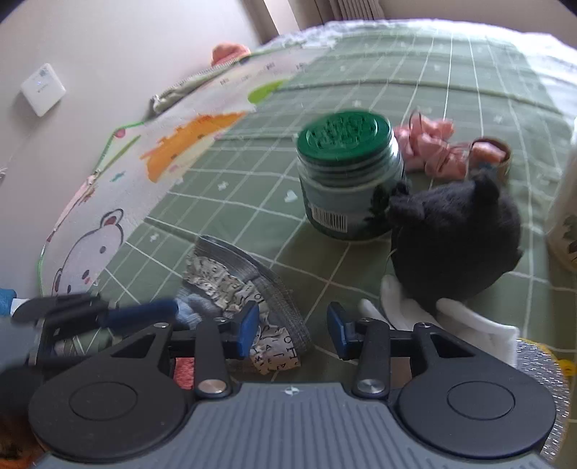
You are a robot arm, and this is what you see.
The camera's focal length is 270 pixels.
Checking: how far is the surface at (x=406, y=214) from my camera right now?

13 cm

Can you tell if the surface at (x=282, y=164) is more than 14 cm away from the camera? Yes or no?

Yes

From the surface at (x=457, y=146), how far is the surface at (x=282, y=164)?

19 cm

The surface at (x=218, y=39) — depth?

101 cm

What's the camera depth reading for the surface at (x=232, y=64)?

86 cm

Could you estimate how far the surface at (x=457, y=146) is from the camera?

20 cm

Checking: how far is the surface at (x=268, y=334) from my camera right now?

16 cm

